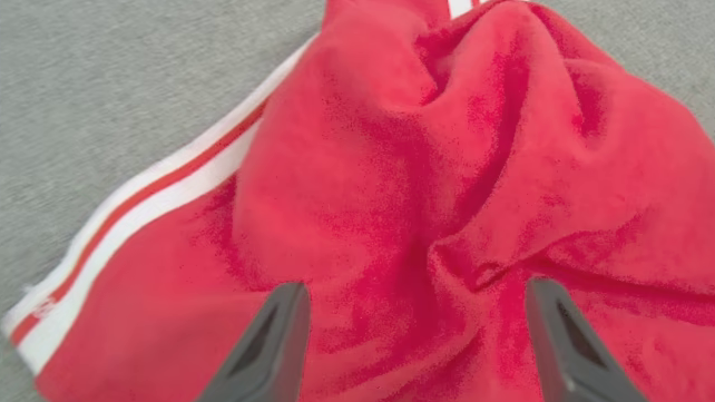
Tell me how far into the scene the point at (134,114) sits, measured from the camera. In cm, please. About 22.6 cm
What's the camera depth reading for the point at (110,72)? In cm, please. About 23.5 cm
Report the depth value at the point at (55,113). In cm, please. About 22.5 cm
